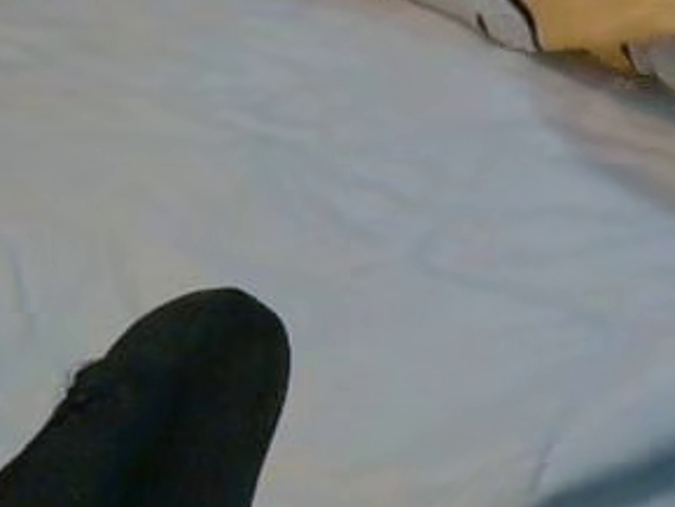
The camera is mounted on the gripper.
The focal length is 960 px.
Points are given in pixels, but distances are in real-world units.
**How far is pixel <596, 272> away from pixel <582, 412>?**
Somewhere around 6.9 cm.

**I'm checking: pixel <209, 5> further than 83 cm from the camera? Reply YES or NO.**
NO

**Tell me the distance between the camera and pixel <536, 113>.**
I'd say 46.5 cm.

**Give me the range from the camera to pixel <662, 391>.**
Roughly 33.0 cm from the viewpoint.

